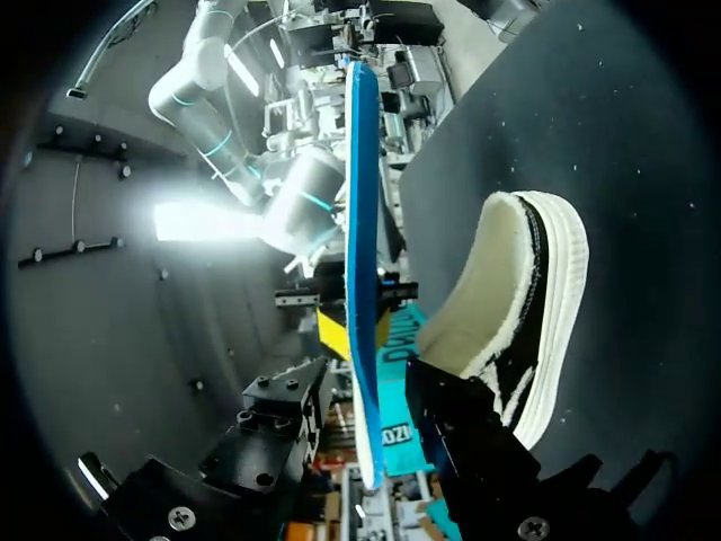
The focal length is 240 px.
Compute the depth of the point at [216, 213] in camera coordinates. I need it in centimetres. 202
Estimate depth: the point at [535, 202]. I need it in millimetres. 113
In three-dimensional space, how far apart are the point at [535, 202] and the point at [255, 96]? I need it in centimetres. 523
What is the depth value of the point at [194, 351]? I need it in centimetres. 215
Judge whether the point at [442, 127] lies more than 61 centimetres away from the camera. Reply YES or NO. NO
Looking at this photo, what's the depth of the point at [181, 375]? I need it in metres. 1.86
